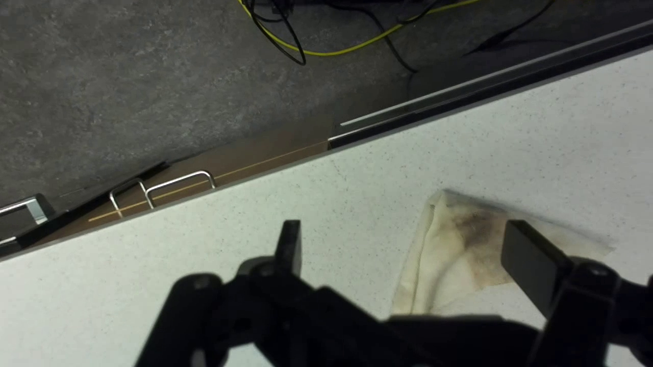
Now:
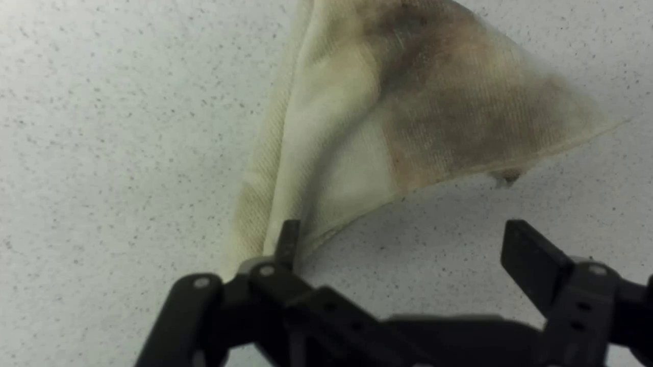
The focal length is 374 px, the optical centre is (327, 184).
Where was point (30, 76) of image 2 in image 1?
[315, 244]
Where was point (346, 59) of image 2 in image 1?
[448, 236]
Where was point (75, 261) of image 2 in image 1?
hidden
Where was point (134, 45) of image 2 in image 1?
[354, 229]
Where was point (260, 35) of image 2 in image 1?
[407, 220]
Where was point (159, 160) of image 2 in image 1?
[362, 273]
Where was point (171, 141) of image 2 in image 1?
[367, 265]
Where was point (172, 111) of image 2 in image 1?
[368, 253]
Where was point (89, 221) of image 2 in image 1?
hidden
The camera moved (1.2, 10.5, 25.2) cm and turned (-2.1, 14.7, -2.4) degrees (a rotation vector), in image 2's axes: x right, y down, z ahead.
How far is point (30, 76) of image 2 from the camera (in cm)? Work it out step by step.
Same point in image 1: (315, 244)
Lens distortion: small
Without the rotation = (315, 244) rotated by (2.1, -14.7, 2.4) degrees = (214, 230)
Parallax in x = 214 - 30 = 184 px
Pixels from centre = 214 - 327 = -113 px
Depth = (focal length × move right - pixels from centre × move ahead) / parallax = (374 × 1.2 - (-113) × 25.2) / 184 = (448.8 - (-2847.6)) / 184 = 3296.4 / 184 = 17.9 cm
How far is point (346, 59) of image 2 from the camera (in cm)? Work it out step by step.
Same point in image 1: (448, 236)
Lens distortion: small
Without the rotation = (448, 236) rotated by (2.1, -14.7, 2.4) degrees = (346, 223)
Parallax in y = 223 - 59 = 164 px
Pixels from centre = 223 - 184 = 39 px
Depth = (focal length × move down - pixels from centre × move ahead) / parallax = (374 × 10.5 - 39 × 25.2) / 164 = (3927 - 982.8) / 164 = 2944.2 / 164 = 18.0 cm
